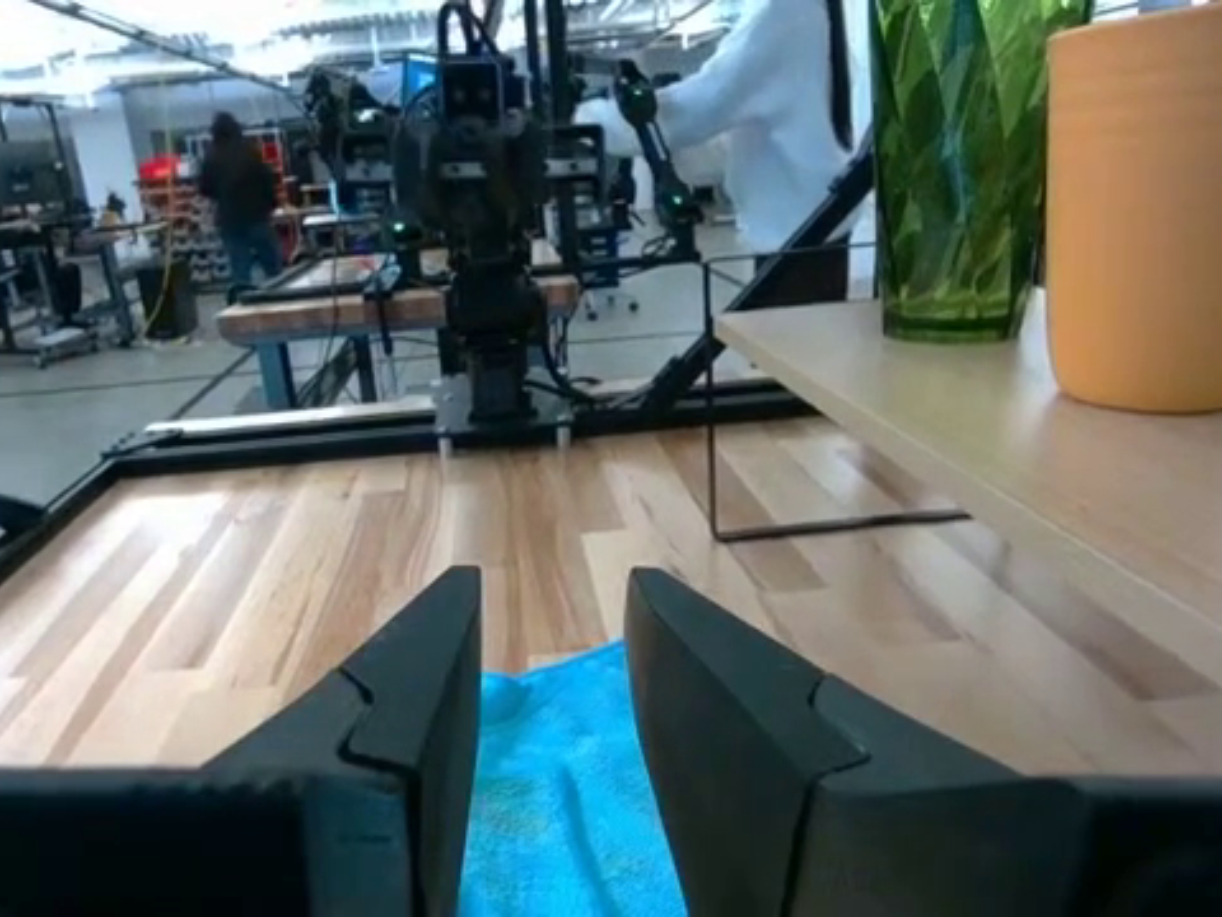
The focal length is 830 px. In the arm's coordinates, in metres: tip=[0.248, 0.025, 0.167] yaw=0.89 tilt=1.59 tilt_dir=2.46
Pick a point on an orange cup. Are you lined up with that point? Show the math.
Orange cup: at (1164, 207)
Where the gripper would land if it went straight down: below the image
Gap right in the image ≈ 0.200 m
Gap up in the image ≈ 0.167 m
Image right, in the arm's axes = (cos(yaw), sin(yaw)) = (cos(0.89), sin(0.89)) = (0.629, 0.777)
Image up, in the arm's axes = (-sin(yaw), cos(yaw)) = (-0.777, 0.629)
Move = gap right * image right + gap up * image up = 0.200 * (0.629, 0.777) + 0.167 * (-0.777, 0.629) = (-0.004, 0.260) m
Target = tip + move = (0.248, 0.025) + (-0.004, 0.260) = (0.244, 0.285) m
Distance to move = sqrt((-0.004)^2 + 0.260^2) = 0.260 m
Lined up (within 0.02 m)? 0.260 >= 0.02, so no
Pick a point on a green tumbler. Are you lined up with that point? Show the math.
Green tumbler: at (971, 154)
Where the gripper would land if it went straight down: below the image
Gap right in the image ≈ 0.206 m
Gap up in the image ≈ 0.289 m
Image right, in the arm's axes = (cos(yaw), sin(yaw)) = (cos(0.89), sin(0.89)) = (0.629, 0.777)
Image up, in the arm's axes = (-sin(yaw), cos(yaw)) = (-0.777, 0.629)
Move = gap right * image right + gap up * image up = 0.206 * (0.629, 0.777) + 0.289 * (-0.777, 0.629) = (-0.095, 0.342) m
Target = tip + move = (0.248, 0.025) + (-0.095, 0.342) = (0.153, 0.367) m
Distance to move = sqrt((-0.095)^2 + 0.342^2) = 0.355 m
Lined up (within 0.02 m)? 0.355 >= 0.02, so no
